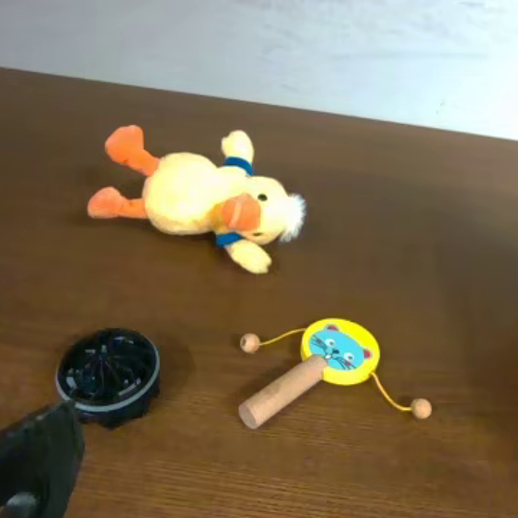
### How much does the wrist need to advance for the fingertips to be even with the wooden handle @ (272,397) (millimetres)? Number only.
122

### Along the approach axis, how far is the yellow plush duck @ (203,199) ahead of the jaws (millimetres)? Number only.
251

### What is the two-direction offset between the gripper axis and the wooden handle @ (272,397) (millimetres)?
left by 17 and down by 105

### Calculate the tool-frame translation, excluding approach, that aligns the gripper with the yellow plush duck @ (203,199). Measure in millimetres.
left by 73 and down by 37

